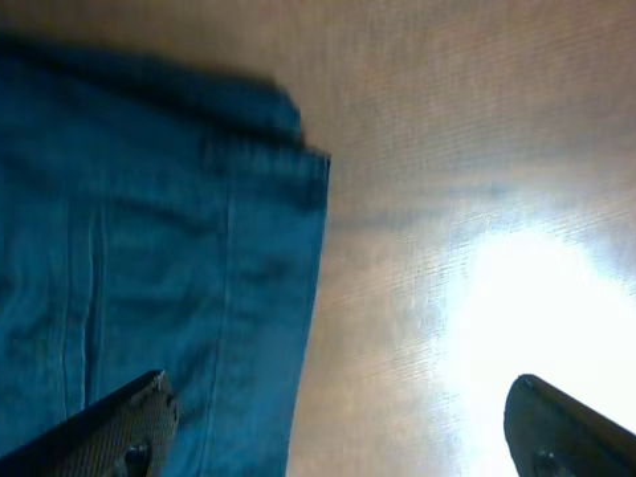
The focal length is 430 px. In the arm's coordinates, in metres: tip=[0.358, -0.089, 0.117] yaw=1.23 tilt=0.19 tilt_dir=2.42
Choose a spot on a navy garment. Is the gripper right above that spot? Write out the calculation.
Navy garment: pixel (123, 180)
Going straight down, the gripper lands at: (322, 244)
Gap right in the image ≈ -0.093 m
Gap up in the image ≈ 0.033 m
Image right, in the arm's axes = (cos(yaw), sin(yaw)) = (cos(1.23), sin(1.23)) = (0.334, 0.942)
Image up, in the arm's axes = (-sin(yaw), cos(yaw)) = (-0.942, 0.334)
Move = gap right × image right + gap up × image up = -0.093 × (0.334, 0.942) + 0.033 × (-0.942, 0.334) = (-0.062, -0.077) m
Target = tip + move = (0.358, -0.089) + (-0.062, -0.077) = (0.296, -0.166) m
Length of the move = √((-0.062)² + (-0.077)²) = 0.099 m
Lined up (within 0.02 m)? 0.099 ≥ 0.02, so no
